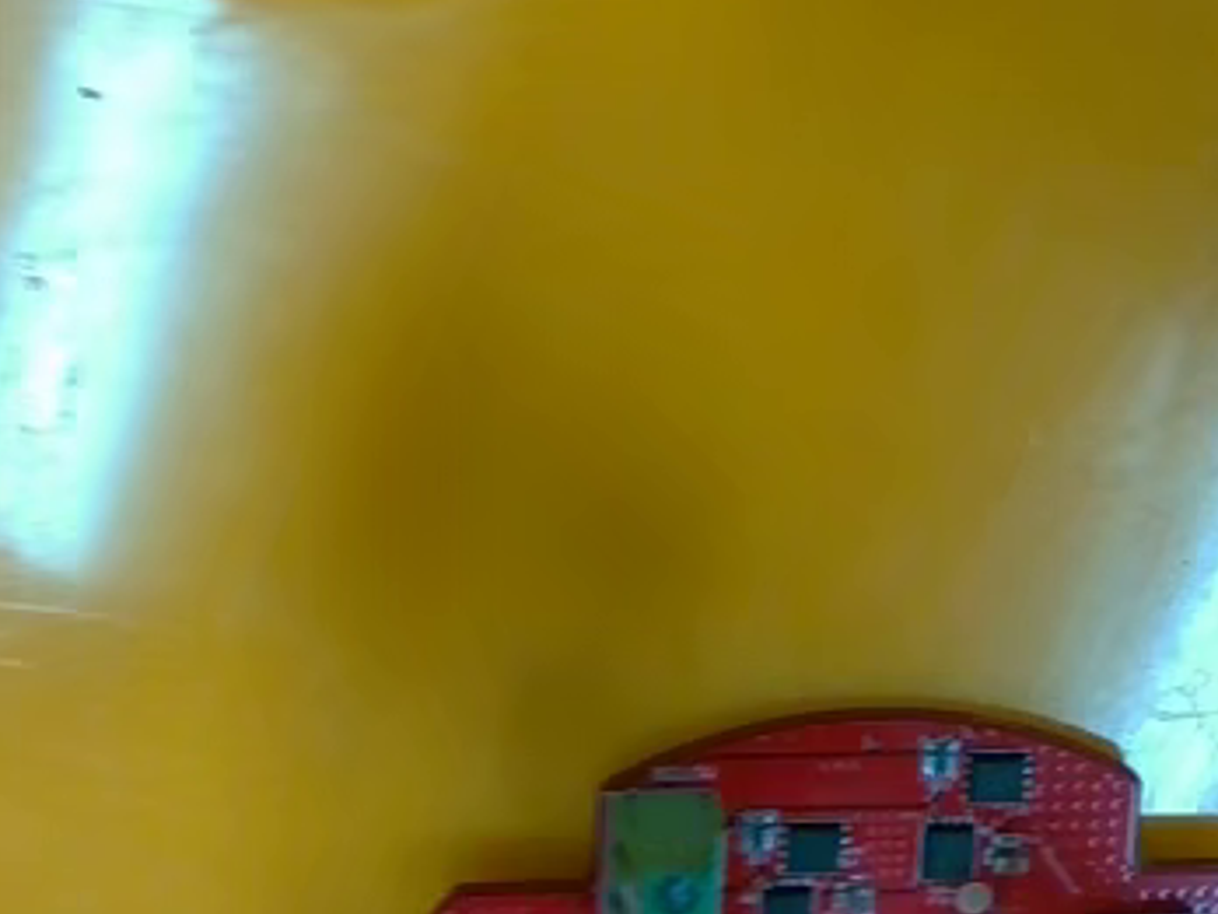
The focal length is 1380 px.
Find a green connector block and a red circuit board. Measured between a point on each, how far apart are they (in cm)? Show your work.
Green connector block: at (659, 873), depth ≈ 12.7 cm
Red circuit board: at (1058, 835), depth ≈ 13.6 cm
Offset in the image plane ≈ 4.0 cm
Depth offset = 13.6 - 12.7 = 0.9 cm
Distance = √(offset in the image plane² + depth offset²) = √(4.0² + 0.9²) = 4.1 cm
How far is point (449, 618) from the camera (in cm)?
12.6
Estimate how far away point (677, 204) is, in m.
0.115
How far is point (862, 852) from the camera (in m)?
0.134
